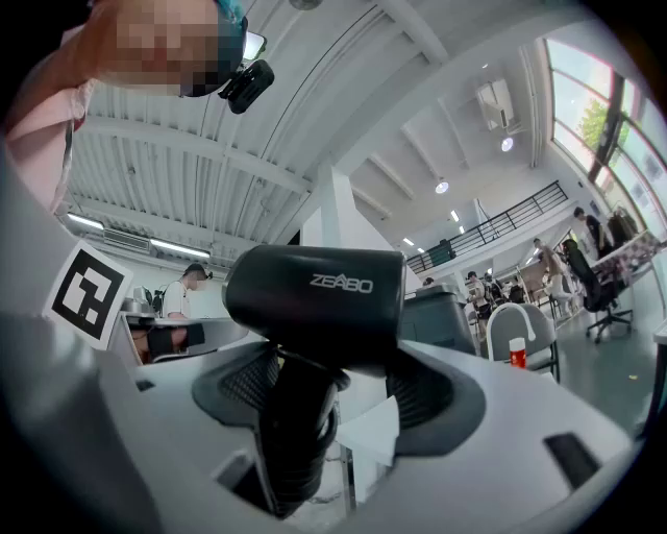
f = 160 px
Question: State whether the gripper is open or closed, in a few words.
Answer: Partly open, around the black handle.

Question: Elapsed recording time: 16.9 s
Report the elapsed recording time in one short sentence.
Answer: The elapsed recording time is 16.9 s.

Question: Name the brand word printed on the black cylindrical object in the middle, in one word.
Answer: ZEABO

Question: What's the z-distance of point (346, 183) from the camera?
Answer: about 1.44 m

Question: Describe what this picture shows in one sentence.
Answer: A wide-angle view shows a black hair dryer-like object marked ZEABO near dark gripper fingers above a pale surface, in a bright, high-ceilinged workspace with people in the background.

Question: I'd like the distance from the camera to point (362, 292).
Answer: about 0.08 m

